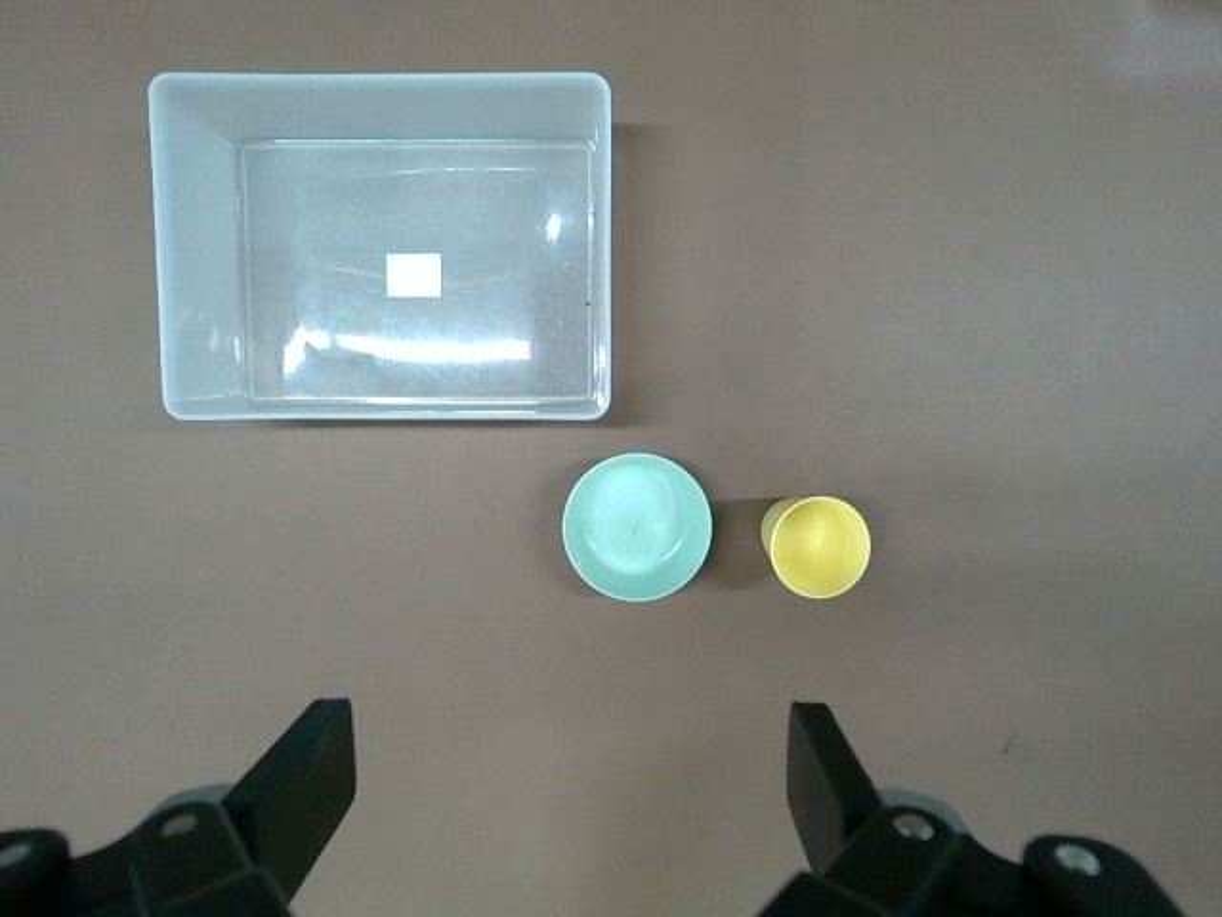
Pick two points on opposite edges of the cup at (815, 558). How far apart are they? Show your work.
True size ≈ 8.2 cm
Edge pixels: (815, 497), (815, 597)
Size in pixels = 597 - 497 = 100 px
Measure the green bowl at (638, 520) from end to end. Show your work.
True size ≈ 12.1 cm
Edge pixels: (637, 453), (637, 600)
Size in pixels = 600 - 453 = 147 px
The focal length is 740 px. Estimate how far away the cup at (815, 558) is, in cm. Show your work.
Depth = focal length * true size / size in pixels = 740 * 8.2 / 100 = 60.7 cm
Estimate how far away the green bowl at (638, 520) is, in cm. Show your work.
Depth = focal length * true size / size in pixels = 740 * 12.1 / 147 = 60.9 cm
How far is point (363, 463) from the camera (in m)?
0.630
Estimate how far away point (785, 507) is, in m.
0.578
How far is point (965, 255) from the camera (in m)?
0.622
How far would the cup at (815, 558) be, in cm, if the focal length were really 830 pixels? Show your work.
Depth = focal length * true size / size in pixels = 830 * 8.2 / 100 = 68.1 cm
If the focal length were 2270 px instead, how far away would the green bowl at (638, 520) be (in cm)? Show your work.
Depth = focal length * true size / size in pixels = 2270 * 12.1 / 147 = 186.9 cm
